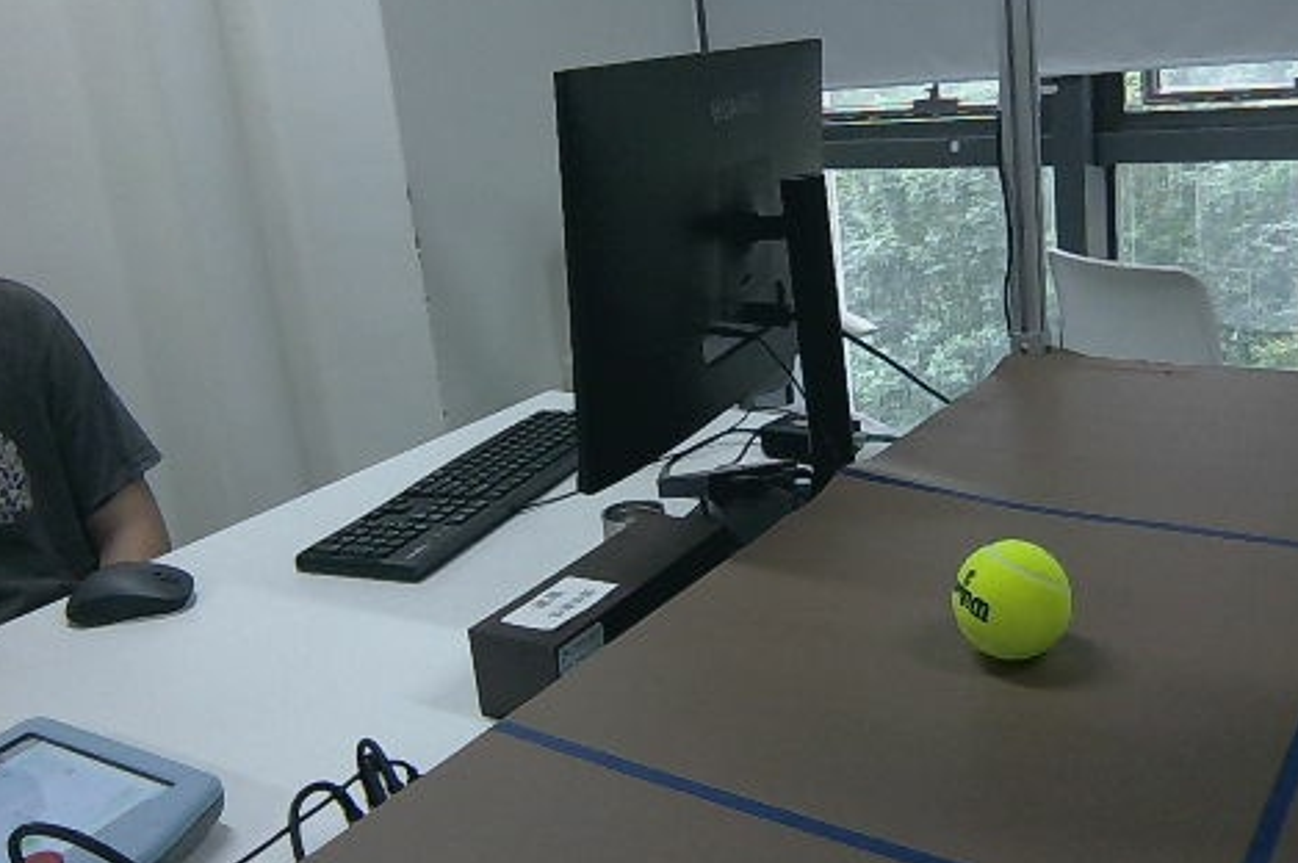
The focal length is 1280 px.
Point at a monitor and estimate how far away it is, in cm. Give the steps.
Location: (690, 156)
Edges: (690, 53), (713, 420)
Span in the image = √((713 - 690)² + (420 - 53)²) = 368 px
Real span ≈ 31.9 cm
Distance from the camera = focal length · real span / span in the image = 1280 · 31.9 / 368 = 111.0 cm
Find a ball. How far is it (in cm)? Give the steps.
Location: (1011, 593)
Edges: (953, 600), (1072, 600)
Span in the image = 1072 - 953 = 119 px
Real span ≈ 6.7 cm
Distance from the camera = focal length · real span / span in the image = 1280 · 6.7 / 119 = 72.1 cm
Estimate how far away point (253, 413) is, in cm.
248.5
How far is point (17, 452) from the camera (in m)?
1.356
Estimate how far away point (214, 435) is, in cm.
246.3
